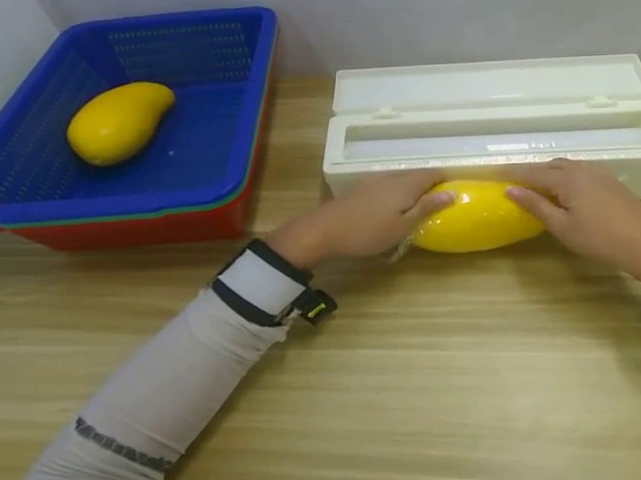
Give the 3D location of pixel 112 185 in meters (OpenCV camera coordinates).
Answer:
(-0.231, -0.070, 0.611)

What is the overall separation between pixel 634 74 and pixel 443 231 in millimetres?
297

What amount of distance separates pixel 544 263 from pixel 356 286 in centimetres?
18.0

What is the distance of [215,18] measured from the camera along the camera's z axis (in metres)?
0.644

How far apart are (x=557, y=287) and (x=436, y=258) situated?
0.114m

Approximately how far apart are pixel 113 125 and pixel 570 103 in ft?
1.640

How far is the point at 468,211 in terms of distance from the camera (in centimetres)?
44.6

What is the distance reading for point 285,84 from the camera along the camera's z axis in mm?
703

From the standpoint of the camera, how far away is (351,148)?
52.1cm

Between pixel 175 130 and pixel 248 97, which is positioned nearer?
pixel 248 97

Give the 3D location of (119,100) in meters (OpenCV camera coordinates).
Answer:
(-0.234, -0.183, 0.627)

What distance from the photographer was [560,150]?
45.4cm

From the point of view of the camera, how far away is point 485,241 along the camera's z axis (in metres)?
0.431

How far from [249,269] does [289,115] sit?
342 mm

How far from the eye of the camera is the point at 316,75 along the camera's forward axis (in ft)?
2.273

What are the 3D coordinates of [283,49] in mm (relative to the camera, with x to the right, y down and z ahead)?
(-51, -286, 685)

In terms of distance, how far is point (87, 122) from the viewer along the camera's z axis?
0.597 meters

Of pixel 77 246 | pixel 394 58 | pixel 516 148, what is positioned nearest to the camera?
pixel 516 148

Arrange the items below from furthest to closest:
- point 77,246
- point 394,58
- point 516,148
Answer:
point 394,58 → point 77,246 → point 516,148

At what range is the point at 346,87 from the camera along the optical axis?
0.549m

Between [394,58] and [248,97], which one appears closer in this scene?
[248,97]

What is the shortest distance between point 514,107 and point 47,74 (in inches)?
20.50
